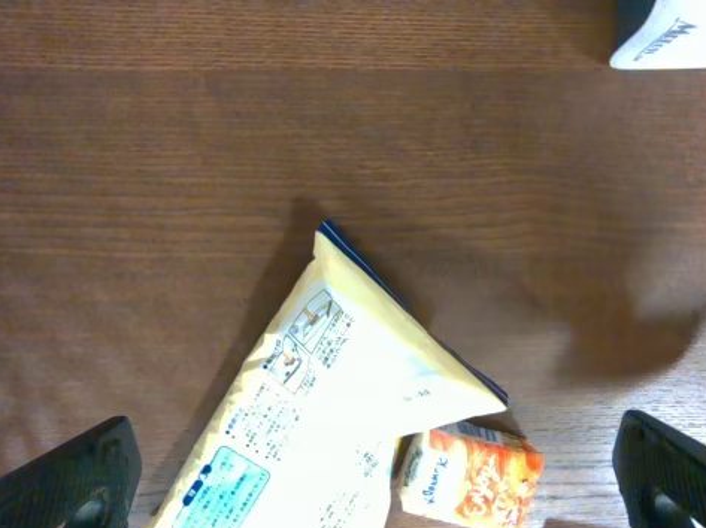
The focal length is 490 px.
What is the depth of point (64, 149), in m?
0.266
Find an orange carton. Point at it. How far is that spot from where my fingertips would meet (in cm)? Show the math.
Where the fingertips would meet: pixel (375, 441), depth ~ 9.5 cm
Orange carton: pixel (470, 472), depth ~ 27.8 cm
Ahead = object depth - fingertip depth = 27.8 - 9.5 = 18.3 cm
Right of the fingertips ~ 5.3 cm
Down from the fingertips ~ 8.3 cm
Total distance = sqrt(ahead**2 + right**2 + down**2) = sqrt(18.3**2 + 5.3**2 + 8.3**2) = 20.8 cm
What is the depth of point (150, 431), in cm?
28.9
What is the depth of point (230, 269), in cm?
28.1
